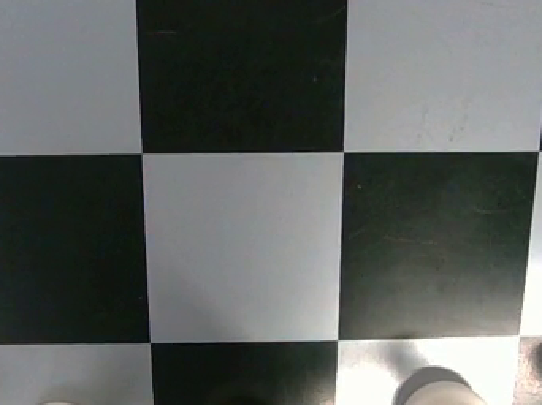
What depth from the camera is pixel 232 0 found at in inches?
3.70

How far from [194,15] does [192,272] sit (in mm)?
40

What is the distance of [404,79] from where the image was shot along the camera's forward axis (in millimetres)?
98

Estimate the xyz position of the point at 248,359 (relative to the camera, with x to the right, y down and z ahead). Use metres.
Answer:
(-0.004, 0.027, 0.103)

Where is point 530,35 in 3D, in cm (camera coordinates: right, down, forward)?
(3.9, -2.5, 9.8)

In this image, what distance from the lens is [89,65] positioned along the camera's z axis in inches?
3.70

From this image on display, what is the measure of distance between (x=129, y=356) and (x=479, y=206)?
6.3 cm

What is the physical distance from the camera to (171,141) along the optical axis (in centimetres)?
9.7

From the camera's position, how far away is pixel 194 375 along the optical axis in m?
0.103

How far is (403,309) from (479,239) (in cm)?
1.7

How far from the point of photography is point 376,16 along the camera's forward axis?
0.096 m

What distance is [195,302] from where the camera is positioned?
101mm

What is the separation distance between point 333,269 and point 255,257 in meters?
0.013

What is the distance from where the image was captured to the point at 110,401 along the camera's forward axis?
0.338ft

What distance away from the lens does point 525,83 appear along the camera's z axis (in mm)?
99

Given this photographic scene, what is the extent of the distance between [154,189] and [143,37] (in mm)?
23

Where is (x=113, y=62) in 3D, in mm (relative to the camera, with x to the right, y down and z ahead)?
(-24, -21, 94)

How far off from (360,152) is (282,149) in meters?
0.012
